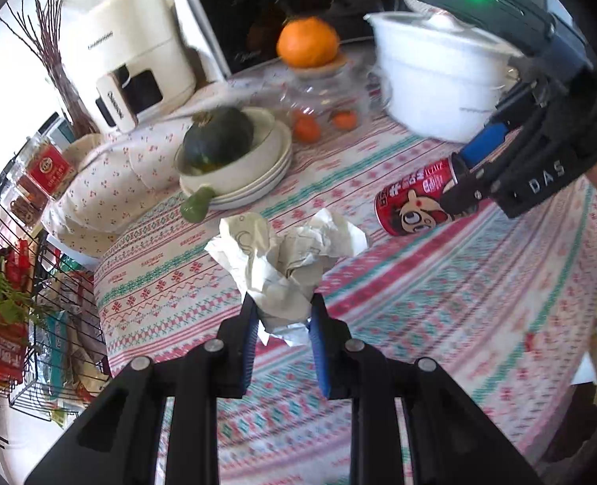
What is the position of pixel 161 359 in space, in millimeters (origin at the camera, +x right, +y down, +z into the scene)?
(-147, 129, 213)

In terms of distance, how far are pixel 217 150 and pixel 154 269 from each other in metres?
0.176

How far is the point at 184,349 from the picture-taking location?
0.218 meters

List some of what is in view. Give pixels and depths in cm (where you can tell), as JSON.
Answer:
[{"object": "dark green squash", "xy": [218, 138], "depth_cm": 26.0}, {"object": "glass jar", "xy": [325, 105]}, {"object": "crumpled white paper wad", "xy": [290, 263], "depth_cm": 11.4}, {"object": "can", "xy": [416, 199], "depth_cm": 16.1}, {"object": "wire rack", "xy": [36, 306]}, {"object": "big orange", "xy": [308, 42], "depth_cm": 21.3}]

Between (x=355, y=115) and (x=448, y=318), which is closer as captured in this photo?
(x=448, y=318)

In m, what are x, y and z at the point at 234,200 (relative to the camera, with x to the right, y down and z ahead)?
(-0.077, -0.051, 0.281)

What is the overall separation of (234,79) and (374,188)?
28.6cm

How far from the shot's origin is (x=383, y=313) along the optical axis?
0.684 ft

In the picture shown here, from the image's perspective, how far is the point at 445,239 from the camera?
0.762 ft

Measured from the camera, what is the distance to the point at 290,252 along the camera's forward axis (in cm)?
11.7

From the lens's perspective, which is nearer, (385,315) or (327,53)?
(385,315)

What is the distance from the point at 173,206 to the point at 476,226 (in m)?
0.422

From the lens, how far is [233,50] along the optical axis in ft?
0.864

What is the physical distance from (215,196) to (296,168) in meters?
0.121

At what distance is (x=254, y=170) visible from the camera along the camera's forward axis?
26.7cm

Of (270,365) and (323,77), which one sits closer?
(270,365)

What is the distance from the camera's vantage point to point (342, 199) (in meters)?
0.287

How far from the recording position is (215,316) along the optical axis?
0.235 m
